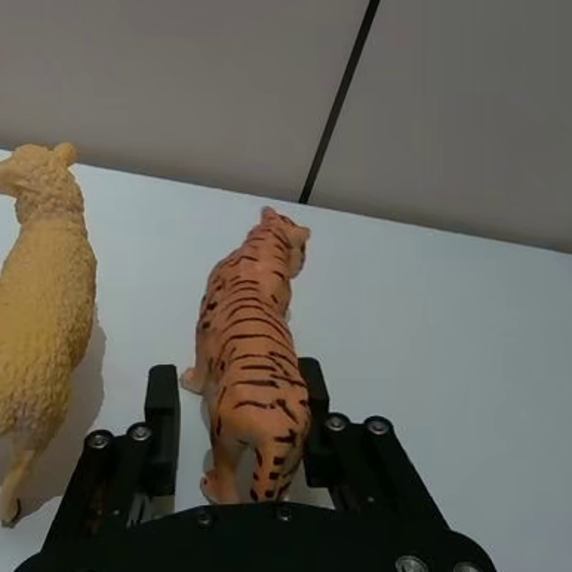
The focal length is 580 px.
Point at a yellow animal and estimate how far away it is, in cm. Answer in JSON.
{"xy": [31, 319], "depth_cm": 13.8}
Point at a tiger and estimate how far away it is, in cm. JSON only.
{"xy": [251, 347], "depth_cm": 15.8}
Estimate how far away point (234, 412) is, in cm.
14.9
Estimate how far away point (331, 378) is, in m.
0.229
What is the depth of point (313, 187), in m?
0.319
